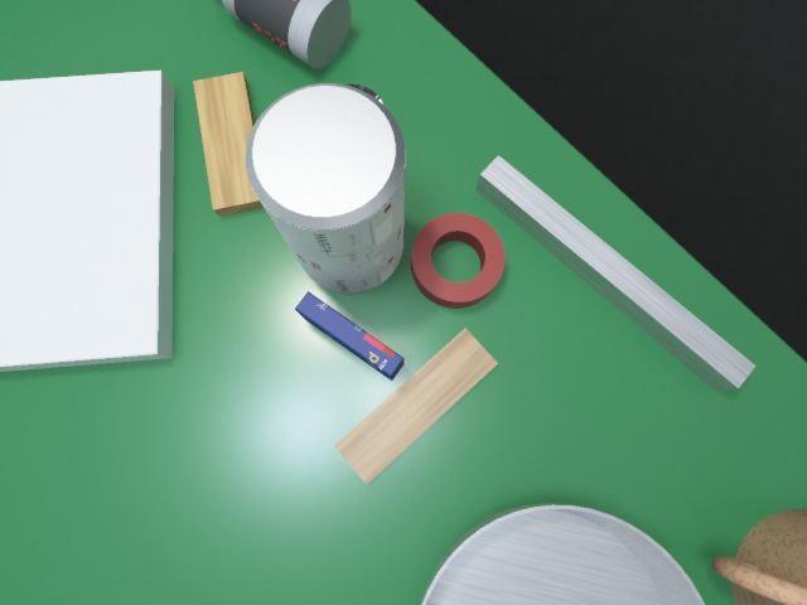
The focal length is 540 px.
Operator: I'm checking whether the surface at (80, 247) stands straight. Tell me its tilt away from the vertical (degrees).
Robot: 90
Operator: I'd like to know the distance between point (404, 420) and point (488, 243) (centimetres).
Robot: 11.5
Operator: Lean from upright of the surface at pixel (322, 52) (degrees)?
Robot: 0
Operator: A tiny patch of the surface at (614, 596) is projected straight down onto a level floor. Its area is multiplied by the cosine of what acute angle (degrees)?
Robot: 0
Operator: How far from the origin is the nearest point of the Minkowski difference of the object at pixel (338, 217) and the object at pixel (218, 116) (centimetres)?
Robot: 2.4
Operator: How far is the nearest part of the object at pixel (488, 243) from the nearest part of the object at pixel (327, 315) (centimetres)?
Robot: 4.1
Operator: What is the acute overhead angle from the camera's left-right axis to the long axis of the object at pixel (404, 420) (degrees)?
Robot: 42
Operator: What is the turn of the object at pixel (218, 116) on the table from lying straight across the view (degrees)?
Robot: 78
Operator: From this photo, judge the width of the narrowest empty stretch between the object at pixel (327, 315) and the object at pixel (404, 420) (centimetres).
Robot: 0.6
